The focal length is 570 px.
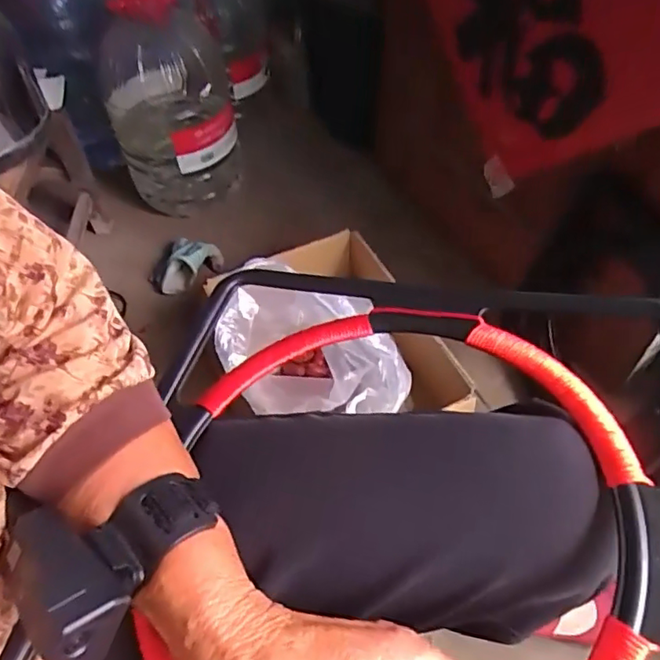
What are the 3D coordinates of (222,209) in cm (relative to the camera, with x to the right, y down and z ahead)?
(-24.3, -27.3, 129.9)

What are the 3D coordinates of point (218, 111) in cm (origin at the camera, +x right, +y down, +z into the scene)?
(-23.7, -46.6, 122.3)

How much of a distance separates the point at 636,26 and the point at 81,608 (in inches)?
34.53

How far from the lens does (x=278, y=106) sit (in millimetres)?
1348

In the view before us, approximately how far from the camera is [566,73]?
0.73 meters

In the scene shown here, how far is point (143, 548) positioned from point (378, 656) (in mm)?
117

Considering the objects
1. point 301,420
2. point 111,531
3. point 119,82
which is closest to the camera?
point 111,531

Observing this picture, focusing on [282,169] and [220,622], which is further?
[282,169]

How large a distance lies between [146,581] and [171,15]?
0.96 meters

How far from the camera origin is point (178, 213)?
4.044ft

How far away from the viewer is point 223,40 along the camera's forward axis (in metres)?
1.18

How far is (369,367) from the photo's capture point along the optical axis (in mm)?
725

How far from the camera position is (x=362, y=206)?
54.44 inches

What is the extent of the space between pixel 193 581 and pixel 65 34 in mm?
1186

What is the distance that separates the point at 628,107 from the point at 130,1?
2.814 feet

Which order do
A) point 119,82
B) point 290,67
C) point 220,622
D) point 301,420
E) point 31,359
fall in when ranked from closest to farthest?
1. point 220,622
2. point 31,359
3. point 301,420
4. point 119,82
5. point 290,67

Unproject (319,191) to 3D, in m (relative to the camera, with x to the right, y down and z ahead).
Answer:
(-0.026, -0.337, 1.391)

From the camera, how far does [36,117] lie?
820mm

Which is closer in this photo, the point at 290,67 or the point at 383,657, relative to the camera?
the point at 383,657

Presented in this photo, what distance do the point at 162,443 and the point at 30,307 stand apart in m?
0.10

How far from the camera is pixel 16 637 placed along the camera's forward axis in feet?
0.95

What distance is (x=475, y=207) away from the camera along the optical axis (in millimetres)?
1073

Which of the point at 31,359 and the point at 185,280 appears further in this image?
the point at 185,280
